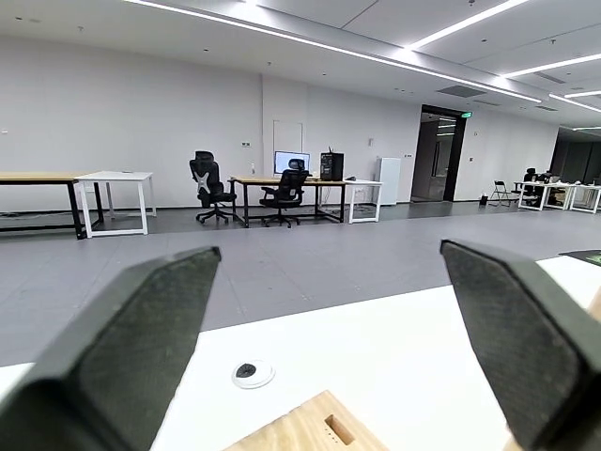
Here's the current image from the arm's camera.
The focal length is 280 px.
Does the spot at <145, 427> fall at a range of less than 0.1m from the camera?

Yes

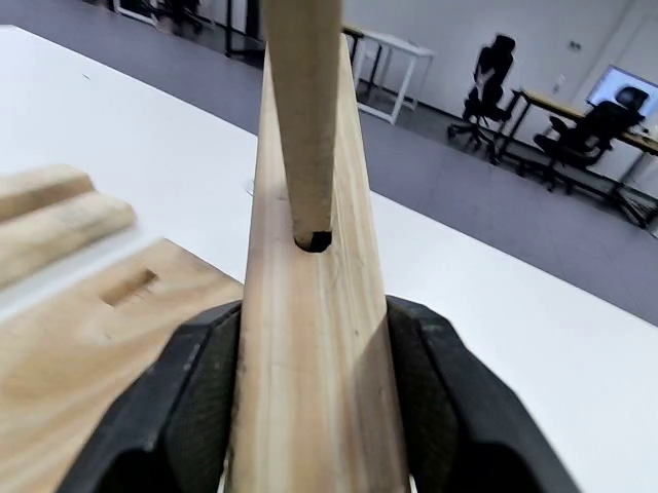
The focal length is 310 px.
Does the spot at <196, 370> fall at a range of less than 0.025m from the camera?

No

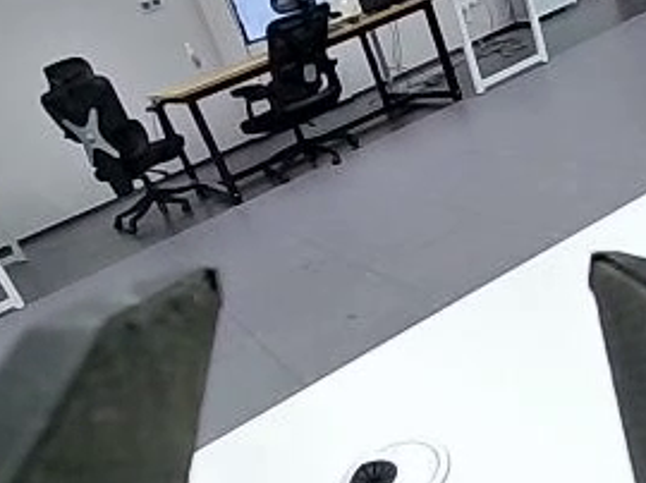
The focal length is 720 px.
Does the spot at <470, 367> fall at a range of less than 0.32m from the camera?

No

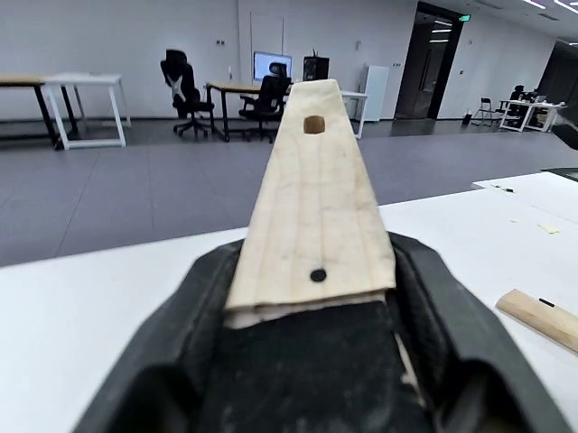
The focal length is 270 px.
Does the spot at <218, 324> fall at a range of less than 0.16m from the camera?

Yes

